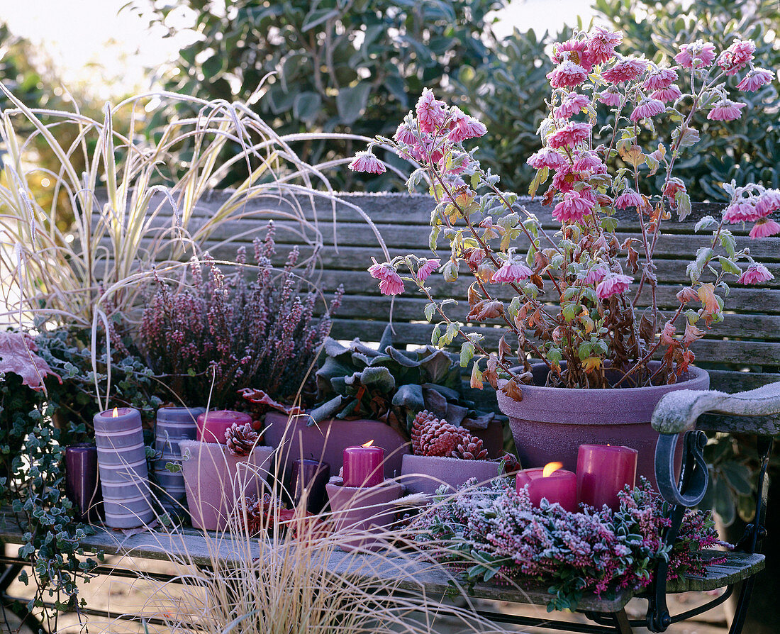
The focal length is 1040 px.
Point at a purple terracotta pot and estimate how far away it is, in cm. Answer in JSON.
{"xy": [588, 420], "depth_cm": 125.6}
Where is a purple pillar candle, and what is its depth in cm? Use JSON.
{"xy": [83, 480], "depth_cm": 141.0}
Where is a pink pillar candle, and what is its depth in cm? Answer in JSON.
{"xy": [605, 474], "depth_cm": 121.5}
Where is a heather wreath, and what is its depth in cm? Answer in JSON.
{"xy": [564, 540], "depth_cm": 112.5}
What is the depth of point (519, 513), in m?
1.153
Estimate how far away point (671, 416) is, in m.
1.111
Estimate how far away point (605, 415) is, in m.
1.250
